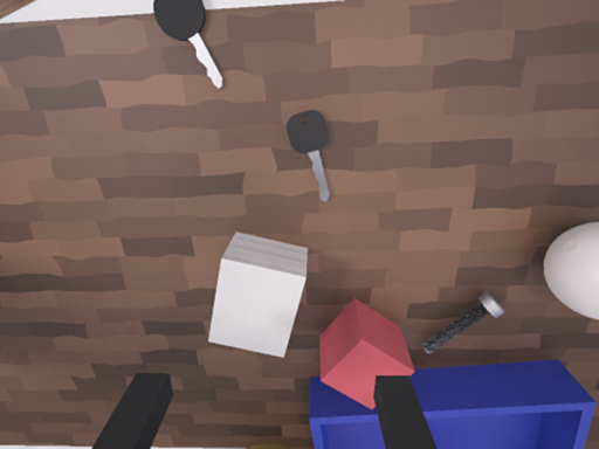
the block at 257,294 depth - 0.179 m
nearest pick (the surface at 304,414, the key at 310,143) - the key at 310,143
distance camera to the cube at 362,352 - 0.185 m
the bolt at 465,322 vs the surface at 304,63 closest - the surface at 304,63
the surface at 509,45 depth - 0.159 m
